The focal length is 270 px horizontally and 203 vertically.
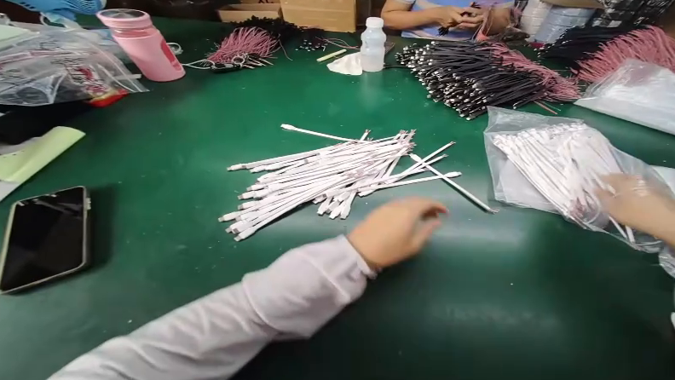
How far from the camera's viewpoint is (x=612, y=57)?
76.4cm

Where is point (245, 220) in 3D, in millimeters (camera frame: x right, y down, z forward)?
(-130, 57, 428)

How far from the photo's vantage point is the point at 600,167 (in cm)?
41.5

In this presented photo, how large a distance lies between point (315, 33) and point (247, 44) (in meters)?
0.31

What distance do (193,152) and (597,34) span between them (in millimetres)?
1439

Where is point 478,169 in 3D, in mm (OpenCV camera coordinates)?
(268, -49, 478)

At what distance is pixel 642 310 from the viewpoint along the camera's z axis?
0.31 m

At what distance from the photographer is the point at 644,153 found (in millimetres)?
546

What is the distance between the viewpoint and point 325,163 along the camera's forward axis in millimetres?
487

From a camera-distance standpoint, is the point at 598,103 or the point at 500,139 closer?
the point at 500,139

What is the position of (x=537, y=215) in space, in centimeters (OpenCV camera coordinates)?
(32.8, 5.7, 40.8)

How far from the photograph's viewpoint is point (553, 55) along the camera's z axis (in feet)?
2.69

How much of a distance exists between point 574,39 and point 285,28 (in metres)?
1.08

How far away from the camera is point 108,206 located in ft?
1.62

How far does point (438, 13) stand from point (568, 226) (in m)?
1.22

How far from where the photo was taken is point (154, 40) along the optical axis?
2.122 ft

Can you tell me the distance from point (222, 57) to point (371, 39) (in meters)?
0.44

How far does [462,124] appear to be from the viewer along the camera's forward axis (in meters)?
0.58

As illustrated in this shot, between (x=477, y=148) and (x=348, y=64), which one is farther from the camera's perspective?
(x=348, y=64)

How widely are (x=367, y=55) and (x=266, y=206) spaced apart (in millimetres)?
627
